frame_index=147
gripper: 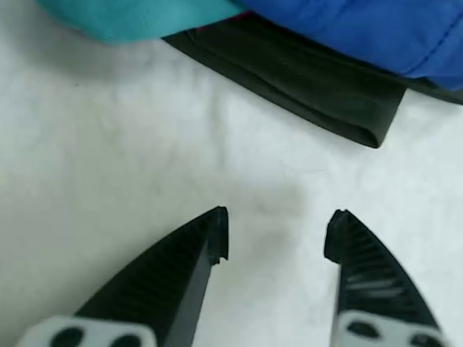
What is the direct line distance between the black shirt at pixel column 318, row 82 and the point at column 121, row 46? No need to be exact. 88 mm
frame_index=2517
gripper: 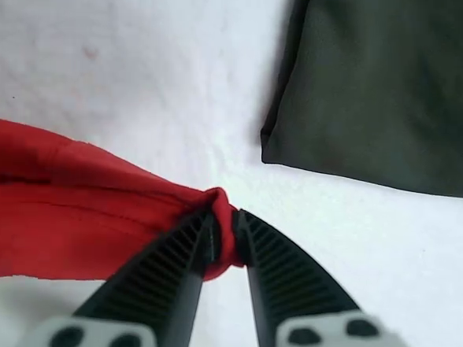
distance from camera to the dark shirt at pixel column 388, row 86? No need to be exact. 175 mm
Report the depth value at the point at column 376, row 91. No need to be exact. 176 mm
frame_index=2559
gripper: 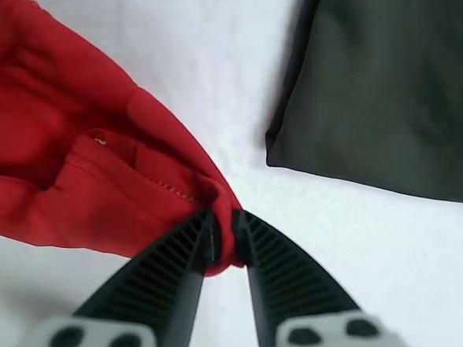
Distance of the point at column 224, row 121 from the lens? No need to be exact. 200 mm
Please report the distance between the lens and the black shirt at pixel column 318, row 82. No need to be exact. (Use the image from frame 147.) 156 mm
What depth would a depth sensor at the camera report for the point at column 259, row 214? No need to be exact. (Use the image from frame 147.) 148 mm
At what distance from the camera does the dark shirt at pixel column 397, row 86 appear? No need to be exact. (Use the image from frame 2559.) 174 mm
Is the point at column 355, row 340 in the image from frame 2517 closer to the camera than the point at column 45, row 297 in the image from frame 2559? yes
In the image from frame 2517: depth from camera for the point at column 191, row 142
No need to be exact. 207 mm
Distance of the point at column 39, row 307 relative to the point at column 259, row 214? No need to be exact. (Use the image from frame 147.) 92 mm
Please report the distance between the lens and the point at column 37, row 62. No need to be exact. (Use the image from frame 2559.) 170 mm
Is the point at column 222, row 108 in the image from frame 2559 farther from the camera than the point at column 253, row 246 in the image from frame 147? yes
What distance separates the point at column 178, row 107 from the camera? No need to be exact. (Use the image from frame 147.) 155 mm
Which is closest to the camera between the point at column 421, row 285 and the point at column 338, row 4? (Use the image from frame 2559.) the point at column 338, row 4
